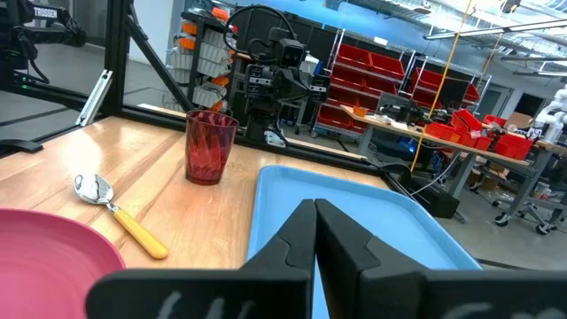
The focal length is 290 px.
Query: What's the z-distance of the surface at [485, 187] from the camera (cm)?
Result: 391.3
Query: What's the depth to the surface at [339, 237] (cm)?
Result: 7.3
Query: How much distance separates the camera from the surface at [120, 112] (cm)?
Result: 70.7
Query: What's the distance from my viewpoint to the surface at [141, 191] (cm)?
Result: 42.7
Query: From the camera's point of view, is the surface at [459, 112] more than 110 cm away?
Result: Yep.
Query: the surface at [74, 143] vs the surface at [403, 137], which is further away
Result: surface at [403, 137]
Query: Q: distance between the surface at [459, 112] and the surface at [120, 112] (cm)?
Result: 281.5
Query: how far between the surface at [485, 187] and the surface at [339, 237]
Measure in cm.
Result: 473.4
